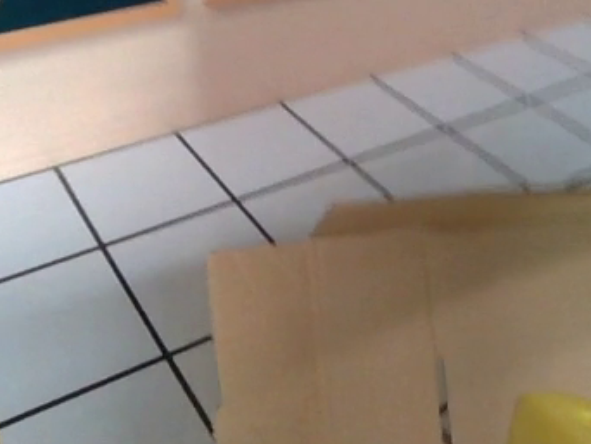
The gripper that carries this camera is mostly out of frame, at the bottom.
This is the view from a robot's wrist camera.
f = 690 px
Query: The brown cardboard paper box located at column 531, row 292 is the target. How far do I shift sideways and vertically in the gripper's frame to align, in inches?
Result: 4.8 right; 4.1 down
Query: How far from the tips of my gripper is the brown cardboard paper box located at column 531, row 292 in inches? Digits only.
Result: 9.3
